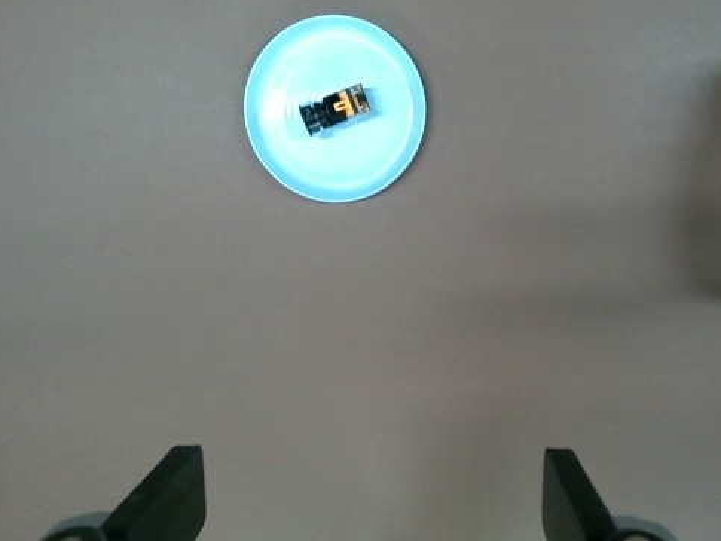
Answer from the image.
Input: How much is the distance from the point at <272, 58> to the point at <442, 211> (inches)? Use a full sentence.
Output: The Euclidean distance from the point at <272, 58> to the point at <442, 211> measures 9.2 in.
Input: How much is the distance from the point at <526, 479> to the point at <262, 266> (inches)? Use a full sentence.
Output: The Euclidean distance from the point at <526, 479> to the point at <262, 266> measures 15.6 in.
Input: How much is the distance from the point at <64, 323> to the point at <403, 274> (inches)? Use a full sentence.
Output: The Euclidean distance from the point at <64, 323> to the point at <403, 274> measures 15.5 in.
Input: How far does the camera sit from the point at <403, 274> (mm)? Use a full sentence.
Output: From the lens, the point at <403, 274> is about 634 mm away.
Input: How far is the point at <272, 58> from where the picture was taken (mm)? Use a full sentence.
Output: The z-distance from the camera to the point at <272, 58> is 586 mm.
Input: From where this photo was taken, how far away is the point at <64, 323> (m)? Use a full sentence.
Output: Relative to the camera, the point at <64, 323> sits at a depth of 0.688 m.
